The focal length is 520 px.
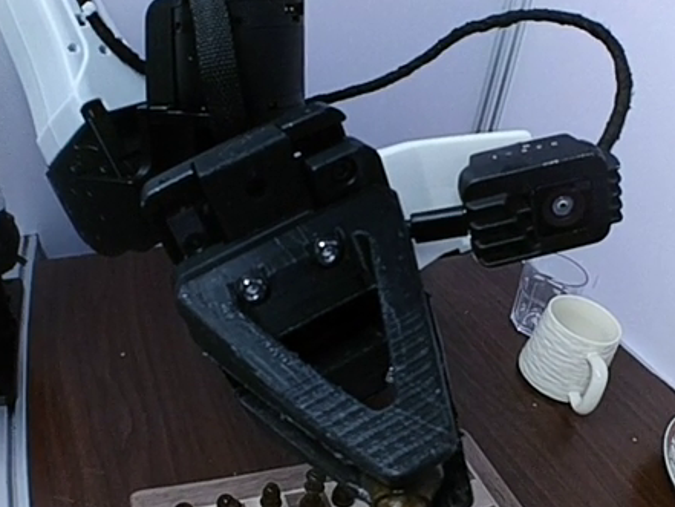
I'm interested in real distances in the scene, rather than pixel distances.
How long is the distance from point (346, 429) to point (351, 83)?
0.70m

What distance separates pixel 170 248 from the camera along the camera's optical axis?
0.15 metres

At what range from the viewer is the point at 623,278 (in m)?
0.66

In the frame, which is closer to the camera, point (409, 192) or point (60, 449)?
point (409, 192)

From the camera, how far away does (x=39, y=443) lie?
37.3cm

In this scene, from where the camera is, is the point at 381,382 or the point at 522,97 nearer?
the point at 381,382

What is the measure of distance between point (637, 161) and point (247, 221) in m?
0.66

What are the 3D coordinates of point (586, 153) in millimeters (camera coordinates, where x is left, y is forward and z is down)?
(-78, 149, -32)

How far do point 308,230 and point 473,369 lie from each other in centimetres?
46.0

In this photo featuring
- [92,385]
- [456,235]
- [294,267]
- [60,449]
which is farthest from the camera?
[92,385]

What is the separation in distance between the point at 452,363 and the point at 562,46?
20.88 inches

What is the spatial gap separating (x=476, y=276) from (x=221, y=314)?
65.0 cm

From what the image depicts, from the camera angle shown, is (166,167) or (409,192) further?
(166,167)

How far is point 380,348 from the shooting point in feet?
0.46

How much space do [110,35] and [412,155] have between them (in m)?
0.19

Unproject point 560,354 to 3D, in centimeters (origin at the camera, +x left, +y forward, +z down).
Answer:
(-23.1, 49.6, 10.4)

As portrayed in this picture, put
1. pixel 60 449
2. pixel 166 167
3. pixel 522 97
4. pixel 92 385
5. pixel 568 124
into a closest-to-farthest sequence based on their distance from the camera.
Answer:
pixel 166 167 < pixel 60 449 < pixel 92 385 < pixel 568 124 < pixel 522 97

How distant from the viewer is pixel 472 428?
47.0 centimetres

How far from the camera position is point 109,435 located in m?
0.40

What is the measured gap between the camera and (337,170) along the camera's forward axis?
0.14 meters

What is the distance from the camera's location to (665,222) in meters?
0.59

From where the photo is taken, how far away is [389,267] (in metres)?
0.12

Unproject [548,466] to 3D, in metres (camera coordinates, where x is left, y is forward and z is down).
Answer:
(-0.197, 0.432, 0.201)
